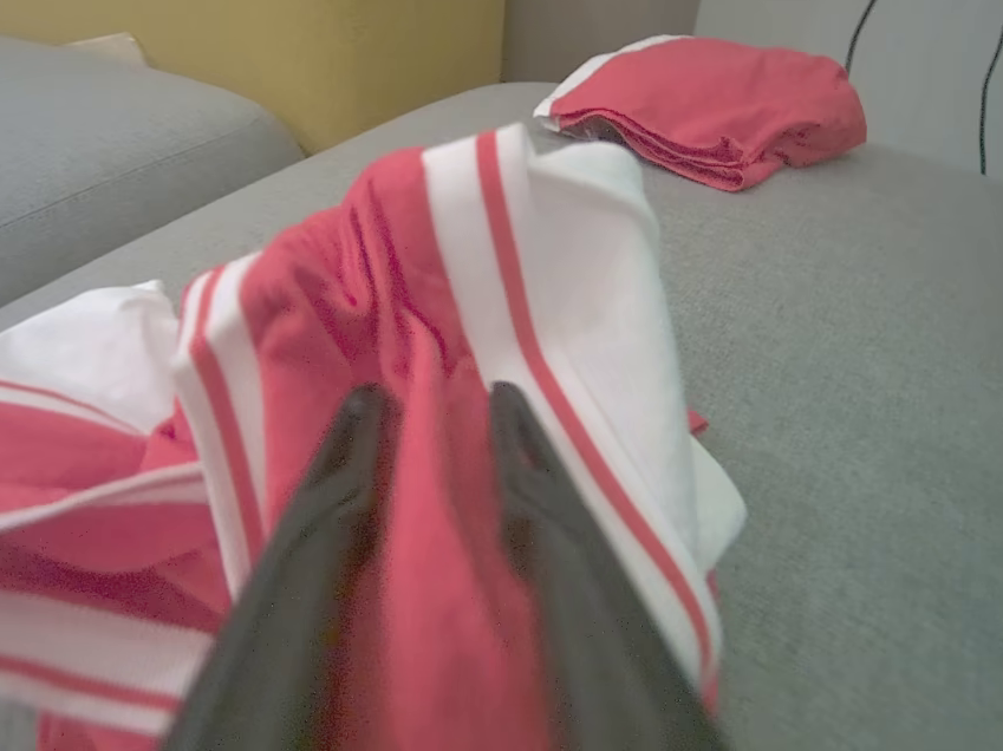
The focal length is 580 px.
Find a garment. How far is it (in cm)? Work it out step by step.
Location: (729, 109)
Endpoints: (554, 90), (866, 135)
Apparent span = sqrt((866 - 554)^2 + (135 - 90)^2) = 315 px
Physical span ≈ 20.3 cm
Distance = focal length * physical span / apparent span = 580 * 20.3 / 315 = 37.4 cm
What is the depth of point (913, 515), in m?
0.195
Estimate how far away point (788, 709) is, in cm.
14.7
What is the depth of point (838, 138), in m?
0.360
